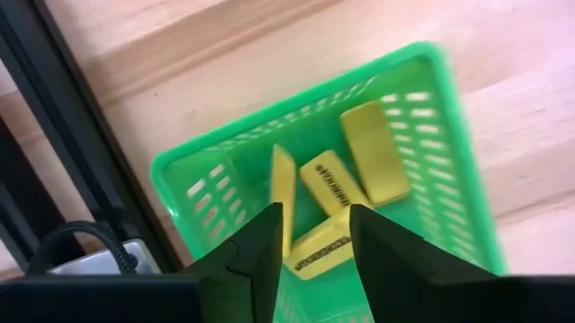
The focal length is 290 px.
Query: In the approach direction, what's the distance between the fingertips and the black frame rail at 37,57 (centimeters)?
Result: Around 4.9 centimeters.
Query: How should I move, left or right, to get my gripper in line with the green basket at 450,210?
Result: Right.
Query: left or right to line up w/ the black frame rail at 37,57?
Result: Left.
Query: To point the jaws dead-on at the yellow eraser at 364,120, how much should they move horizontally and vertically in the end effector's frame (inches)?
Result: 1.1 inches to the right and 1.0 inches up.
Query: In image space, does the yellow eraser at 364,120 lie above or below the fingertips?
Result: Above.
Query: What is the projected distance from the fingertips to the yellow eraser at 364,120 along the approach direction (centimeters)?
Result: Around 5.5 centimeters.
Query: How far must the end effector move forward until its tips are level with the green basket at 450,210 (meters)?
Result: Around 0.027 meters.
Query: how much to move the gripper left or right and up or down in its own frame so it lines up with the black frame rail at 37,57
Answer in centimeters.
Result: 13.0 centimeters to the left and 5.6 centimeters up.
